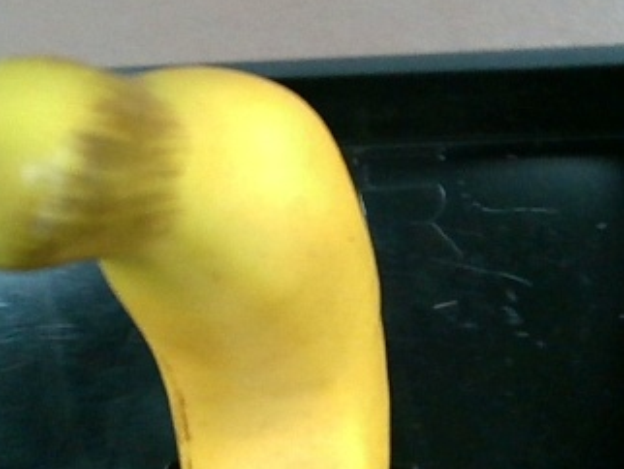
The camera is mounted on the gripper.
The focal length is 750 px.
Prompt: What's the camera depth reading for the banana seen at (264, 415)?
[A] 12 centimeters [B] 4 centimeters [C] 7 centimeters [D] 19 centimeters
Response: [A] 12 centimeters

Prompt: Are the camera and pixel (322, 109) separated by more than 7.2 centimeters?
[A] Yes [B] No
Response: [A] Yes

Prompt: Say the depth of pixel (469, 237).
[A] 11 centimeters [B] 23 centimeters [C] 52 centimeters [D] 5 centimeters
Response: [B] 23 centimeters

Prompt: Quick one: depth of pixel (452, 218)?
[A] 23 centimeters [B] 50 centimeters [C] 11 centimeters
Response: [A] 23 centimeters

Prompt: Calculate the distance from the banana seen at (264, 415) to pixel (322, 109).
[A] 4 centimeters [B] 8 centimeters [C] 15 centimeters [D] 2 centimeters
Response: [B] 8 centimeters

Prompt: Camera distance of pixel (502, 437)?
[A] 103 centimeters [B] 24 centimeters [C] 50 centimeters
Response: [B] 24 centimeters

